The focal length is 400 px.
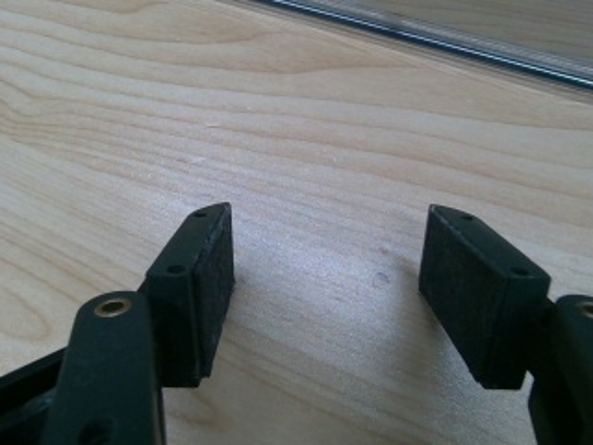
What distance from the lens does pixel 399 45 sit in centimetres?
15.4

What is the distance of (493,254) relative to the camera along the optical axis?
0.234ft

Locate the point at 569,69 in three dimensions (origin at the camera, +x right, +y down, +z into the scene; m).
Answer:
(0.101, -0.057, 0.148)

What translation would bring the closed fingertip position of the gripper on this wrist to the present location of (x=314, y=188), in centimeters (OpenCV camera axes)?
(-0.3, -1.7, 0.9)

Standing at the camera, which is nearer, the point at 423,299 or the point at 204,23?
the point at 423,299

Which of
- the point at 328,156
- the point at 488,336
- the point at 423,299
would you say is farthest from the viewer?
the point at 328,156

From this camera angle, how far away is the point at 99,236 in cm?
11.4

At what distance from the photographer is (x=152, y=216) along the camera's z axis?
11.7cm

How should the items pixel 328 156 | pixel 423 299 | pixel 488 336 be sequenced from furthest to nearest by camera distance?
1. pixel 328 156
2. pixel 423 299
3. pixel 488 336

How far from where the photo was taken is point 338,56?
15.1cm

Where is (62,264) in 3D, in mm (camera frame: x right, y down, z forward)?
(-64, 11, 109)

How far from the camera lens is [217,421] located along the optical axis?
3.56 inches

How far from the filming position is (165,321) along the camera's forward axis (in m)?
0.06

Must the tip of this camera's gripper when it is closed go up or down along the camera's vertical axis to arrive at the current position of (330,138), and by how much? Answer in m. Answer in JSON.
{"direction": "up", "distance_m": 0.034}

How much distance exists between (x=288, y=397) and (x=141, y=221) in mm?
63

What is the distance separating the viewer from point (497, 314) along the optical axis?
0.07m

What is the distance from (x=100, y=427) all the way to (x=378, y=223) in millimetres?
89

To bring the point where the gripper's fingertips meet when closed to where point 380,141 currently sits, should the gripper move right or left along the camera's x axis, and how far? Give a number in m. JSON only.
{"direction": "right", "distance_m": 0.019}

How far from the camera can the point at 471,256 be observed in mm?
74

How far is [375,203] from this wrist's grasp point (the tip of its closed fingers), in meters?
0.02

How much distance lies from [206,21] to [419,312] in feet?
0.45

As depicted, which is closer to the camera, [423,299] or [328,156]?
[423,299]

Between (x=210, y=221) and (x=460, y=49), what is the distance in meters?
0.13

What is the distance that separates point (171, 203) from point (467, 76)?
11.3 centimetres

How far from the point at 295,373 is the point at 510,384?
1.83 inches

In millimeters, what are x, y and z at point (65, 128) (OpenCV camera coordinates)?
(-77, -31, 134)

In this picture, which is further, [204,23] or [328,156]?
[204,23]
